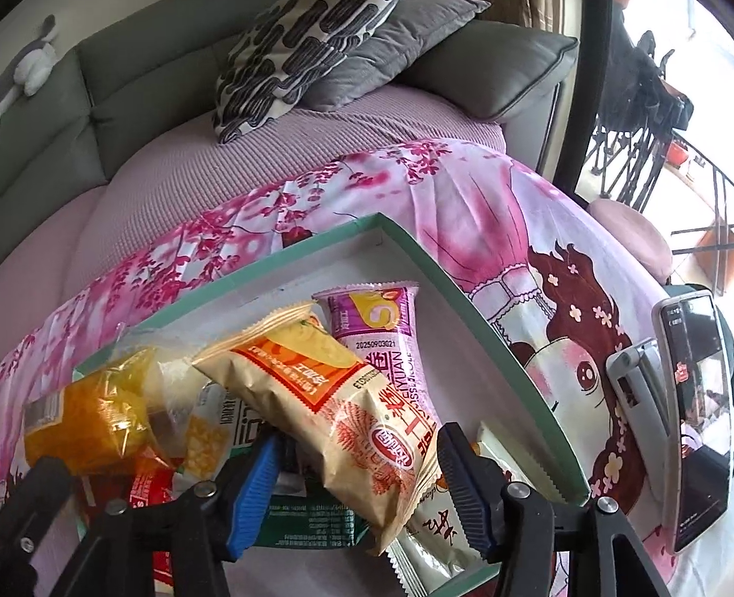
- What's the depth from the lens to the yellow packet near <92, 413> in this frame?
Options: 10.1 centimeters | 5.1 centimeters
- 10.1 centimeters
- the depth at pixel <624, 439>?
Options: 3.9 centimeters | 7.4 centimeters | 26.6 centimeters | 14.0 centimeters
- 14.0 centimeters
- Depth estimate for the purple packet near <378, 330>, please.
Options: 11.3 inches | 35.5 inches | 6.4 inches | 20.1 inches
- 6.4 inches
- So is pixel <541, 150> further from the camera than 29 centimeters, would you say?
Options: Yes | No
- Yes
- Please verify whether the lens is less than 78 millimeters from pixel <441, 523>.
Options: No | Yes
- No
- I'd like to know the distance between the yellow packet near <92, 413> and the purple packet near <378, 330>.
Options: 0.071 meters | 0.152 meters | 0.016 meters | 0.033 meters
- 0.152 meters
